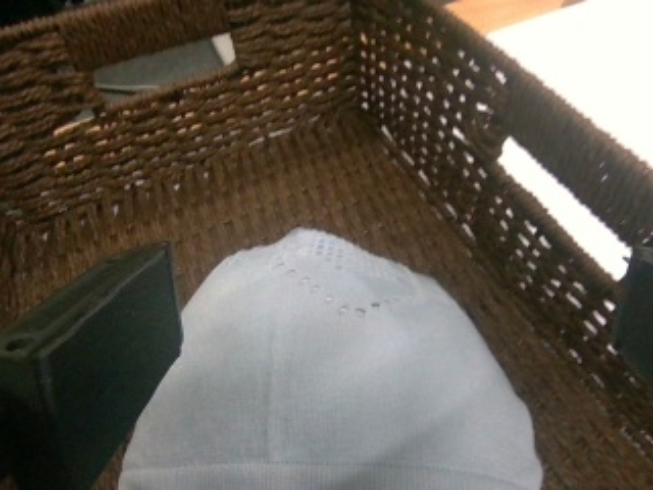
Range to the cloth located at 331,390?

Looks like 14.1 centimeters.

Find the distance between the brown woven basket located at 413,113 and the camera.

That's 27.3 centimeters.

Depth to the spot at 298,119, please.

Depth: 32.8 centimeters.

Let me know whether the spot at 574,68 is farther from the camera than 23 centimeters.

Yes.

